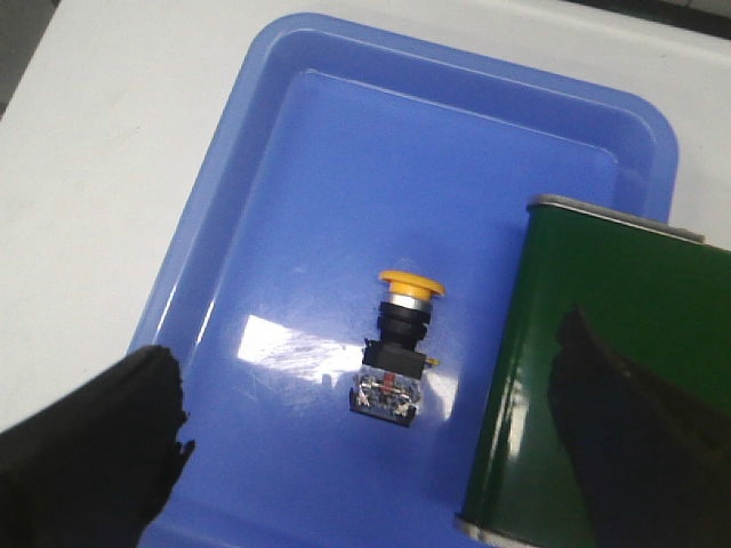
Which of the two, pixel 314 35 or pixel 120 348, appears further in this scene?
pixel 314 35

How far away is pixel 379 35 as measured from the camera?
1.143 ft

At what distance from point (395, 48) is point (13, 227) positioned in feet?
0.846

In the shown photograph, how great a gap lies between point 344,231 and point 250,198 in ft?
0.205

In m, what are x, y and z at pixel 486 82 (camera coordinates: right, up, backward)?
(0.073, 0.101, -0.342)

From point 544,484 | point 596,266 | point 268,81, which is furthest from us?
point 268,81

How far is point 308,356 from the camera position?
1.074ft

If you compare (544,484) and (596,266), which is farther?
(596,266)

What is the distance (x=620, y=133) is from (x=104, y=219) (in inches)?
12.52

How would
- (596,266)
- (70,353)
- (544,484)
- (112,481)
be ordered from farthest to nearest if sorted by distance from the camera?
(70,353)
(596,266)
(544,484)
(112,481)

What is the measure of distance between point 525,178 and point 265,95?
0.561 feet

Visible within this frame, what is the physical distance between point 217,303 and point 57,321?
9.1 centimetres

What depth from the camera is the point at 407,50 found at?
0.345m

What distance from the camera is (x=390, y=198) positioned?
0.352 m

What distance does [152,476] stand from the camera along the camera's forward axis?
10.3 centimetres

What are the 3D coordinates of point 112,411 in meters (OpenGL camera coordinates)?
(-0.039, -0.025, -0.087)

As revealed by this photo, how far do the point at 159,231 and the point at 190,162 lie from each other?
48 millimetres

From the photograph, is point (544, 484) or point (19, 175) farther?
point (19, 175)

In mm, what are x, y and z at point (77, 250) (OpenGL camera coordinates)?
(-174, -1, -339)

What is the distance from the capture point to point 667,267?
272mm

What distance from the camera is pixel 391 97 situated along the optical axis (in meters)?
0.369

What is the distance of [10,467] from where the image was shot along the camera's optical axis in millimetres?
66

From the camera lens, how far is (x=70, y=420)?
0.080 metres
